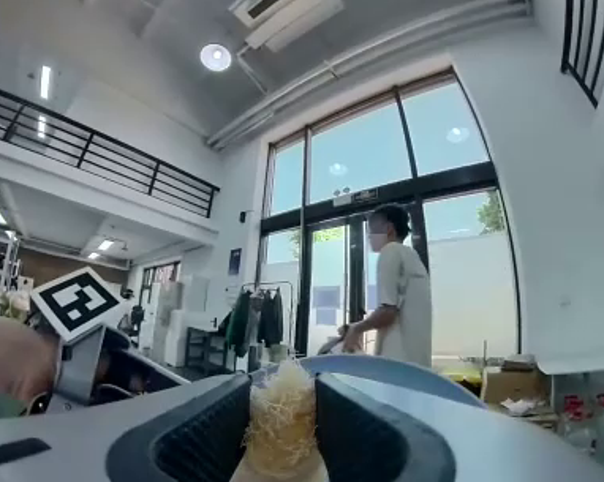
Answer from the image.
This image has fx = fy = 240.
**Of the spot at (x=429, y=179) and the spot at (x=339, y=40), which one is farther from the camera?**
The spot at (x=339, y=40)

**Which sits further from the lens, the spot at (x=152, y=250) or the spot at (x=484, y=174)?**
The spot at (x=152, y=250)

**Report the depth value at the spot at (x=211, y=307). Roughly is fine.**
13 feet

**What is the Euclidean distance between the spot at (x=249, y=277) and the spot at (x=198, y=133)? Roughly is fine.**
11 feet

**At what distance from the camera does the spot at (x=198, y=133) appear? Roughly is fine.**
15 feet

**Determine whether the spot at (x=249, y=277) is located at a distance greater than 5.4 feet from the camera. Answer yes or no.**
Yes

